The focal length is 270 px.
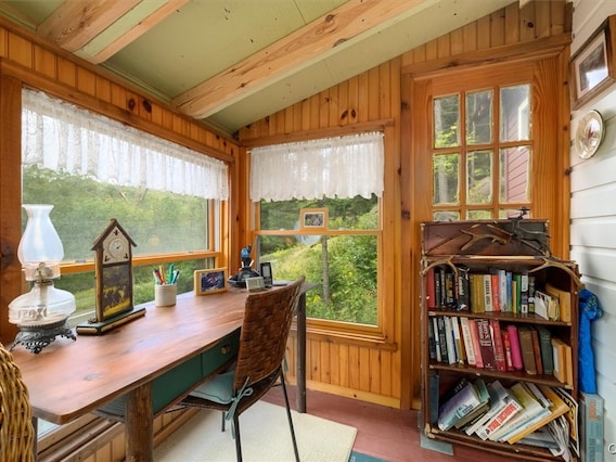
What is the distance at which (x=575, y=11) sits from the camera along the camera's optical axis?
1.51 meters

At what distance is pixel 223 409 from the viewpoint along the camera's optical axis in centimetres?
110

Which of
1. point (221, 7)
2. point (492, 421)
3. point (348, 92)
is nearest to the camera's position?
point (221, 7)

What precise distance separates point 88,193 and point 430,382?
2.15m

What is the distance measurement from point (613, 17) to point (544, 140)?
2.01 ft

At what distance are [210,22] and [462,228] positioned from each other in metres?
1.78

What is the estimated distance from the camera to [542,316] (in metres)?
1.43

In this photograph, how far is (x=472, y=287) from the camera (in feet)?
5.14

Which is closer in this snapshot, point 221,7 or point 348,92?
point 221,7

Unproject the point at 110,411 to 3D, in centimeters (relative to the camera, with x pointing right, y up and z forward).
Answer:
(-59, -54, 79)

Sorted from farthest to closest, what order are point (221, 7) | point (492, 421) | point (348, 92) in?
point (348, 92) > point (492, 421) > point (221, 7)

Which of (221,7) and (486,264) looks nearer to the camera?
(221,7)

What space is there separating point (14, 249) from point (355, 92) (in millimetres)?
2098

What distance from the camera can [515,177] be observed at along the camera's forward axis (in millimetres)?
1727

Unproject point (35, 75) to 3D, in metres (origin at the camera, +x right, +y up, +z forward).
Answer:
(-1.08, 0.61, 1.04)

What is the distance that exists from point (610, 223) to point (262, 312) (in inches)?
63.3

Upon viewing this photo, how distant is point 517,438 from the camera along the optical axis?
4.78 ft

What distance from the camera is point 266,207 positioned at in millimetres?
2370

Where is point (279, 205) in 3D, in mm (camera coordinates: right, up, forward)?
(-253, 222, 2317)

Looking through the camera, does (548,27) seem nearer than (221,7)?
No

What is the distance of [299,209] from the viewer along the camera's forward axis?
7.32ft

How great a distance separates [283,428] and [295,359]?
600mm

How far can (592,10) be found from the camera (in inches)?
53.3
